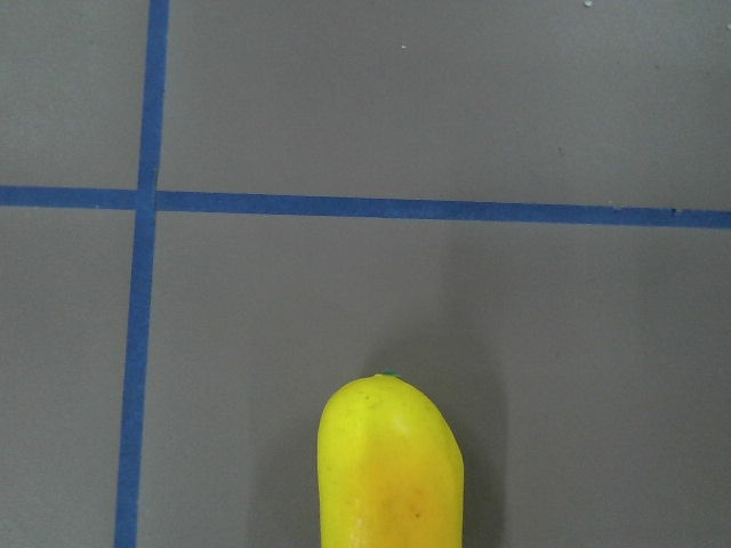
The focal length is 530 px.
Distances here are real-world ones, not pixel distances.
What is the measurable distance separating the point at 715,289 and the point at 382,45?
0.198 meters

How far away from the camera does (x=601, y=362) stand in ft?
0.814

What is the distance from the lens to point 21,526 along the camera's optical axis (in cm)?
22.9

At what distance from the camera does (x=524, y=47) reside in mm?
258

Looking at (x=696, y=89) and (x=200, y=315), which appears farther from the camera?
(x=696, y=89)

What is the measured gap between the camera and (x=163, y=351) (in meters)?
0.238

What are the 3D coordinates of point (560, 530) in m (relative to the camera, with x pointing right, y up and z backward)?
(0.089, -0.116, -0.241)

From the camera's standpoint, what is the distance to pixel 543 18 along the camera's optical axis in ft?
0.854

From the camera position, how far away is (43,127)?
0.797 ft

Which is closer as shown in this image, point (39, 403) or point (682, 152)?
point (39, 403)

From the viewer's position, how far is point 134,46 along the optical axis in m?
0.248

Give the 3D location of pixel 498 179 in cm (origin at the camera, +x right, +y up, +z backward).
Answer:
(6.3, 4.6, -25.2)

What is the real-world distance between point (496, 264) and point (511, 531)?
0.122 m

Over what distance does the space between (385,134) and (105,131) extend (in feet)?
0.425

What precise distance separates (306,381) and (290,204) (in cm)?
8.2

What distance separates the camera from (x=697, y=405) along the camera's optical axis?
24.9 cm

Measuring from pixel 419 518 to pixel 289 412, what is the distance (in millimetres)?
80

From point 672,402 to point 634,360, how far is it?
0.087ft

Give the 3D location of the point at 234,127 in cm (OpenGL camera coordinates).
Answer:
(-6.1, 7.0, -24.8)

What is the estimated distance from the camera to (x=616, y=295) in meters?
0.251
